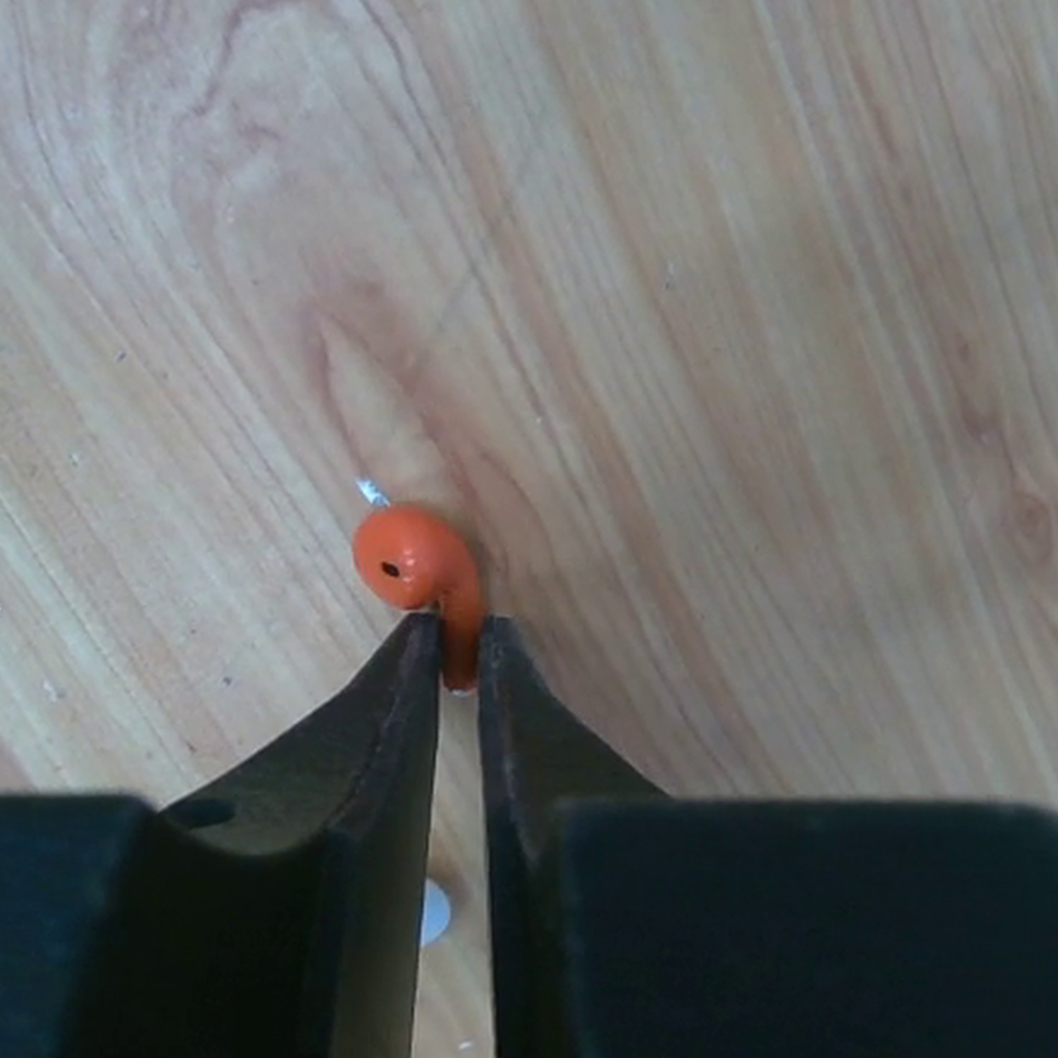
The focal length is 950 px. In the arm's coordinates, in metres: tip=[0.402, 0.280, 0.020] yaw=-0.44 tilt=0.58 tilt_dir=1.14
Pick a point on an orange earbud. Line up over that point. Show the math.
Orange earbud: at (412, 558)
Where the gripper would land: (459, 631)
Error right in the picture ~ -0.006 m
Error up in the picture ~ 0.015 m
Picture right, in the arm's axes = (cos(yaw), sin(yaw)) = (cos(-0.44), sin(-0.44)) = (0.905, -0.426)
Picture up, in the arm's axes = (-sin(yaw), cos(yaw)) = (0.426, 0.905)
Move = error right * picture right + error up * picture up = -0.006 * (0.905, -0.426) + 0.015 * (0.426, 0.905) = (0.001, 0.016) m
Target = tip + move = (0.402, 0.280) + (0.001, 0.016) = (0.403, 0.296) m
Distance to move = sqrt(0.001**2 + 0.016**2) = 0.016 m
Lined up to begin with (within 0.02 m)? 0.016 < 0.02, so yes
